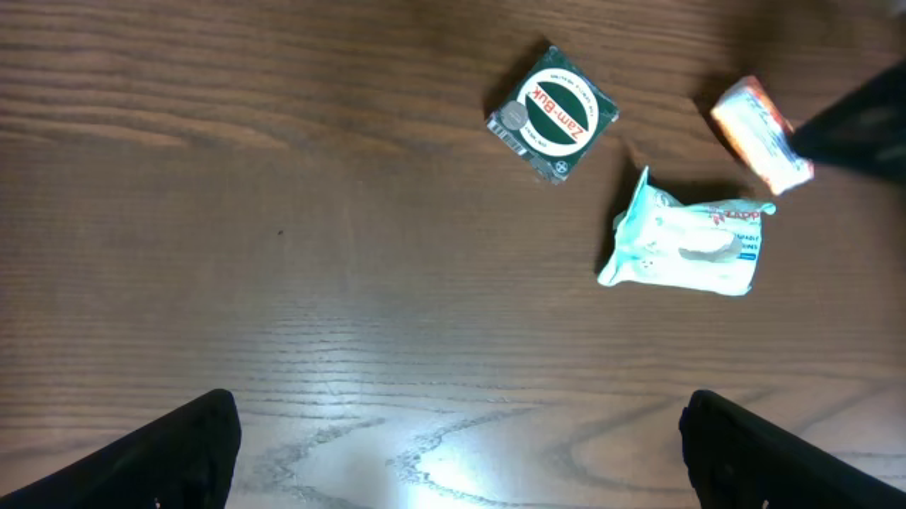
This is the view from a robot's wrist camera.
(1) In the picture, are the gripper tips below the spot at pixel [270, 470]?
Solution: no
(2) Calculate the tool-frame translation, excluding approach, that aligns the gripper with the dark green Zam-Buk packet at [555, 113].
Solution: 64 mm right; 24 mm up
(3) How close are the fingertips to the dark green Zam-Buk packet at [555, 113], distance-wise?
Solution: 246 mm
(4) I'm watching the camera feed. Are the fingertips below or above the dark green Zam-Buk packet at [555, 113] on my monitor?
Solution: below
